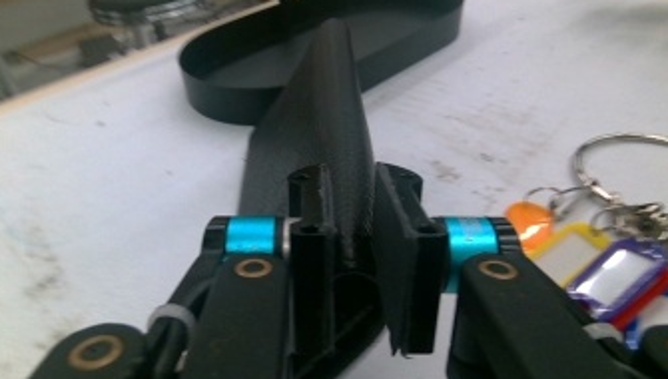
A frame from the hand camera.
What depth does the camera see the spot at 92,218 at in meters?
roughly 0.245 m
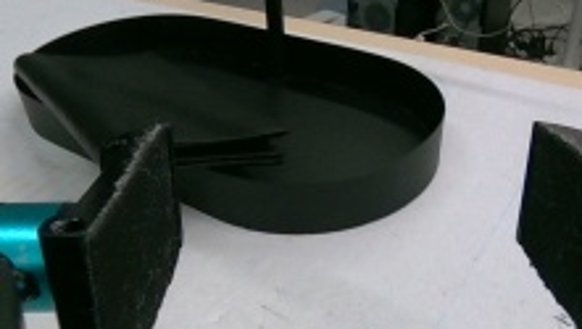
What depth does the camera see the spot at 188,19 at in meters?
roughly 0.451 m
